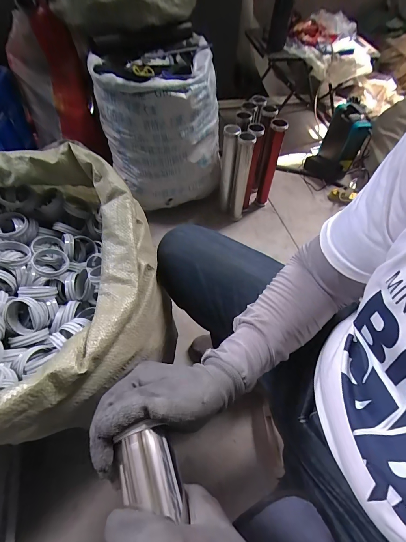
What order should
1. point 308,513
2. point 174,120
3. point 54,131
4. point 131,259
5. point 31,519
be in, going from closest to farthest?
point 308,513
point 131,259
point 31,519
point 174,120
point 54,131

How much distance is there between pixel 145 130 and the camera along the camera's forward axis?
33.48 inches

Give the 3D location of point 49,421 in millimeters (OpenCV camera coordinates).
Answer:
(-188, 185, 338)

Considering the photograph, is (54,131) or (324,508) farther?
(54,131)

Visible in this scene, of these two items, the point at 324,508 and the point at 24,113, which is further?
the point at 24,113

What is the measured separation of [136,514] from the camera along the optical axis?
0.211m

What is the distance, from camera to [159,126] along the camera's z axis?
0.844 metres

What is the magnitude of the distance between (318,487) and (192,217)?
0.995 metres

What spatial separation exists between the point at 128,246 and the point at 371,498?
0.418m

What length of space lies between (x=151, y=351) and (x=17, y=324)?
21.7cm

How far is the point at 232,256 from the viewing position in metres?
0.477

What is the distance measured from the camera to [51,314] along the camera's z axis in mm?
461

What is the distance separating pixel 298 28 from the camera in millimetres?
1174

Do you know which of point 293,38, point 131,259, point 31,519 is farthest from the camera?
point 293,38

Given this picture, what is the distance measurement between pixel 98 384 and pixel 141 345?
0.266 feet

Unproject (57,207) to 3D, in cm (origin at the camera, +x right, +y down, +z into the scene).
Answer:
(-29.0, -12.7, 55.0)

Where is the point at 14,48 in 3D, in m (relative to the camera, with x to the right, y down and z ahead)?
(-0.672, -0.793, 0.982)

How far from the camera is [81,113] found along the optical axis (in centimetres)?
111.7

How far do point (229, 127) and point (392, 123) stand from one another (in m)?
0.768

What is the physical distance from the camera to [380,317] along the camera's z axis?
25.5 cm

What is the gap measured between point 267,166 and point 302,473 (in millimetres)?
1084

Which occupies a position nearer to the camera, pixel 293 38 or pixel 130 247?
pixel 130 247

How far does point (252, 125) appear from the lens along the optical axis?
950 millimetres
